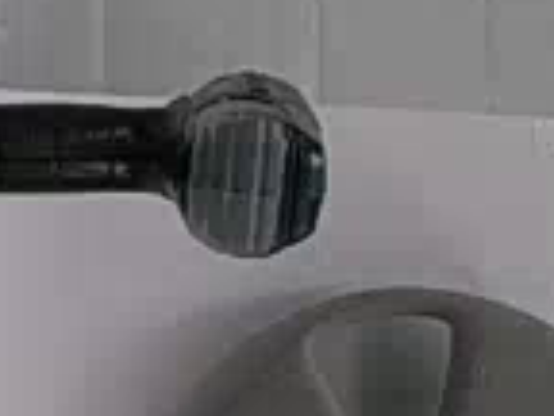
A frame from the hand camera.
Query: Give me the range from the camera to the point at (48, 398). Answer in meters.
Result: 0.49 m
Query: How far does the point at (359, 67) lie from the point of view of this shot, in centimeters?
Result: 116 cm
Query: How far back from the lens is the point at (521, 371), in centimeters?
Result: 49 cm
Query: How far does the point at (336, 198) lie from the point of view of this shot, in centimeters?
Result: 53 cm
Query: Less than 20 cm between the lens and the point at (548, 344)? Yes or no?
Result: no
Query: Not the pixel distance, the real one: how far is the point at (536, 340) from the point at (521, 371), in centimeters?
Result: 2 cm
